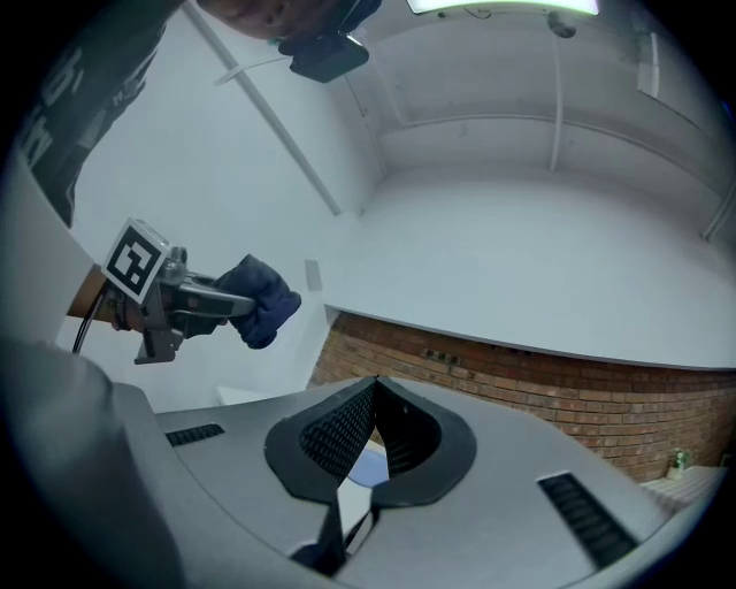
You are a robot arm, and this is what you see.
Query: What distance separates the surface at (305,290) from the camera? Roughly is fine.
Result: About 117 centimetres.
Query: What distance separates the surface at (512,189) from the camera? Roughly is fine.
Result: About 103 centimetres.
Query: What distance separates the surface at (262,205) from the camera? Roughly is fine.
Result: About 89 centimetres.
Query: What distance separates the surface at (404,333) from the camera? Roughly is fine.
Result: About 104 centimetres.
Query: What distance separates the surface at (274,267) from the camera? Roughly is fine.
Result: About 99 centimetres.
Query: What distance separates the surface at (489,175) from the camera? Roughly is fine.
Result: About 121 centimetres.
